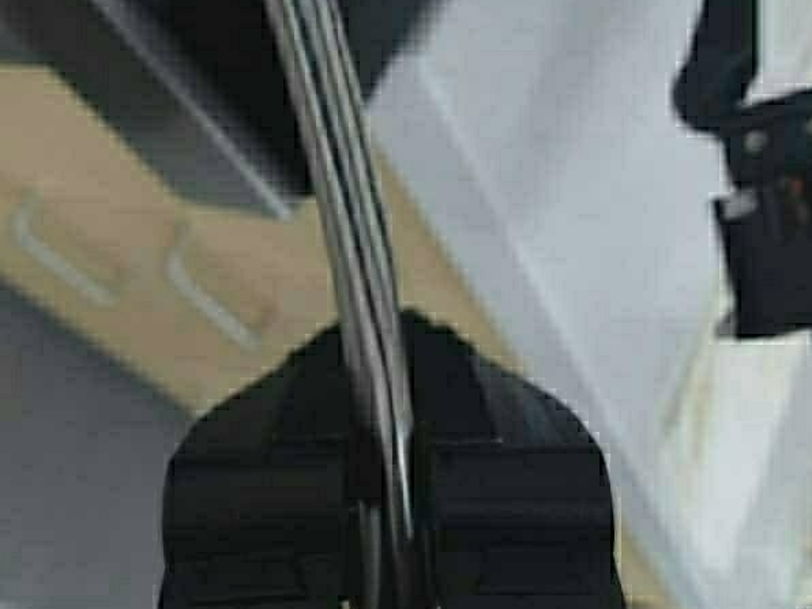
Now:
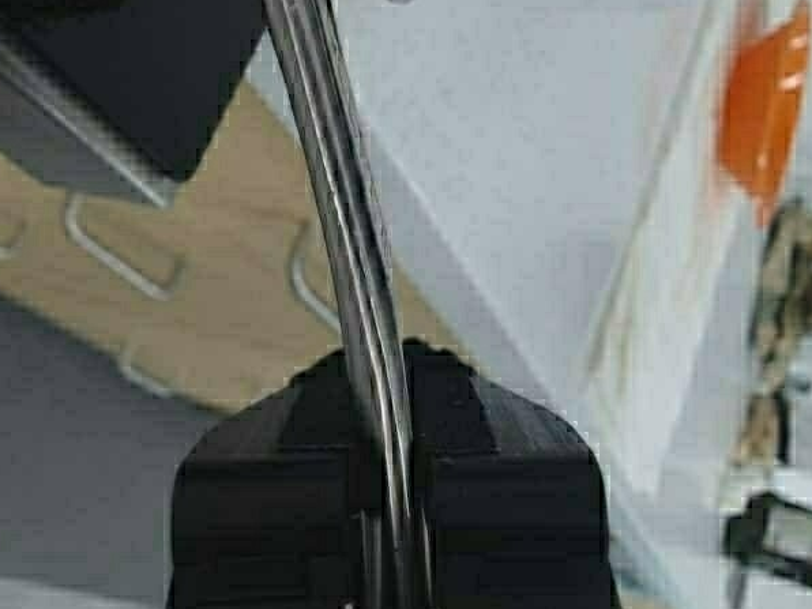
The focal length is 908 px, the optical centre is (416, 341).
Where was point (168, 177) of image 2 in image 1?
[294, 187]
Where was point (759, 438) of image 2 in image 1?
out of view
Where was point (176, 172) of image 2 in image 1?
[301, 183]
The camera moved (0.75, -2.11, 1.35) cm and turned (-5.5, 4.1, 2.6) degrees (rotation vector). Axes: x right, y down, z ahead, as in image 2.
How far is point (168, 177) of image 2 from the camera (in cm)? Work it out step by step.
In image 1: (294, 187)
Lens distortion: small
Corrected for the turn = (294, 187) rotated by (5.5, -4.1, -2.6) degrees = (215, 100)
Parallax in y = 100 - 177 = -77 px
Pixels from centre = 100 - 341 = -241 px
Depth = (focal length · move down - pixels from centre · move ahead) / parallax = (908 · (-2.11) - (-241) · 1.35) / (-77) = (-1915.88 - (-325.35)) / (-77) = -1590.53 / (-77) = 20.7 cm
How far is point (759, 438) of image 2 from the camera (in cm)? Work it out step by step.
In image 1: out of view, so can't triangulate
Depth by eye ≈ 115.2 cm
